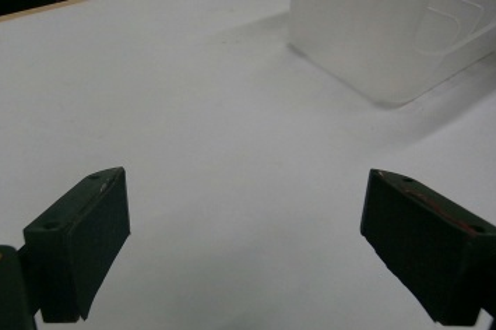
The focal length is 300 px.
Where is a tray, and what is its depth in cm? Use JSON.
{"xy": [396, 48], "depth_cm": 19.9}
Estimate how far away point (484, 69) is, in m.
0.268
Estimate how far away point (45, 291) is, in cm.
6.8
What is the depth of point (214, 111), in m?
0.238
